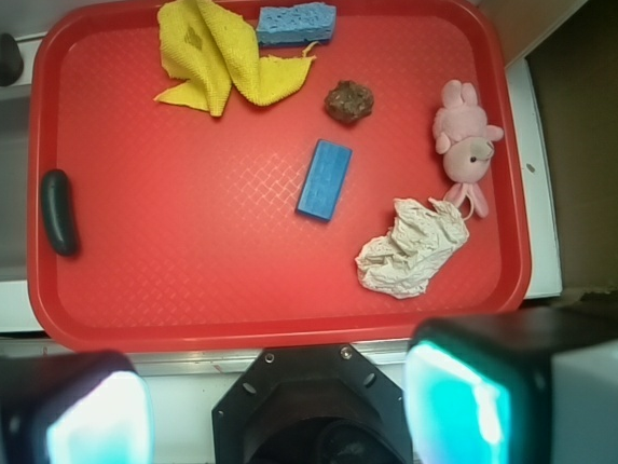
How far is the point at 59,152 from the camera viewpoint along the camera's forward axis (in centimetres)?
28.7

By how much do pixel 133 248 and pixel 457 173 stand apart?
0.270 metres

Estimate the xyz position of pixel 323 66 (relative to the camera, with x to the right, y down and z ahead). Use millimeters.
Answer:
(12, -143, 310)

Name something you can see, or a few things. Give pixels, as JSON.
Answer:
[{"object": "pickle", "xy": [58, 210]}]

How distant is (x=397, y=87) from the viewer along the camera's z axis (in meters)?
0.311

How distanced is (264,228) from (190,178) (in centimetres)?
7.6

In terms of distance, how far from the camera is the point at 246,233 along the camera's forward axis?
29.0 cm

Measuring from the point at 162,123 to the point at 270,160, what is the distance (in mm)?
99

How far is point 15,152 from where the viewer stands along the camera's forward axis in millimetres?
293

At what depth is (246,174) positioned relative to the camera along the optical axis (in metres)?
0.296

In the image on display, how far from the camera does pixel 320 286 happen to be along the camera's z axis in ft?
0.944

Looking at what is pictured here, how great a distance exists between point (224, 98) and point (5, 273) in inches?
9.73

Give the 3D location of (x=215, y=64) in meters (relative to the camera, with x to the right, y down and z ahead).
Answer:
(-0.076, -0.138, 0.288)

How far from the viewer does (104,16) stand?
11.34 inches

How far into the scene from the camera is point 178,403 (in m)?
0.272
